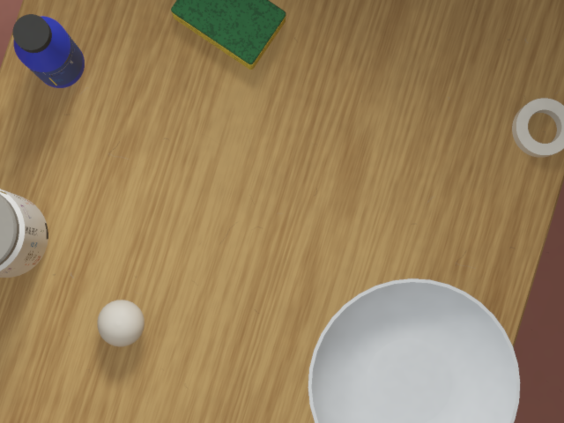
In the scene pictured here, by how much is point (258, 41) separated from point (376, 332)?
291mm

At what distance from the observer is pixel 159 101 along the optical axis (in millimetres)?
1163

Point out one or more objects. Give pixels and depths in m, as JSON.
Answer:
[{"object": "sponge", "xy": [233, 25], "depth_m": 1.135}, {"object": "ball", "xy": [121, 322], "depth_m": 1.107}]

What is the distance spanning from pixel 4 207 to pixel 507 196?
0.464m

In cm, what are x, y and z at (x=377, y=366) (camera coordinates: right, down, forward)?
(8.9, 14.4, 114.7)

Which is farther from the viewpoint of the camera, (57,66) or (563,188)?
(563,188)

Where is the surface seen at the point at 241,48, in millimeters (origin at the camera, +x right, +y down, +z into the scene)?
(-38, -149, 1134)

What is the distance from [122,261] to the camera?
3.784ft

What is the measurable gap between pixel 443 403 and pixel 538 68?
0.330 metres

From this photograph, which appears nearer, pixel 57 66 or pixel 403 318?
pixel 57 66

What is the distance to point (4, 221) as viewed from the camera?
101.5cm

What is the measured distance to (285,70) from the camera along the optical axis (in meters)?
1.166

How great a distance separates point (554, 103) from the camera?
3.770 ft

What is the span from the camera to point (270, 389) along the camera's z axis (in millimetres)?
1148

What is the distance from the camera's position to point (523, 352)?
1775mm

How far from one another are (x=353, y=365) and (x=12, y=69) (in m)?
0.423

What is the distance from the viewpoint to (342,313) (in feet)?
3.649
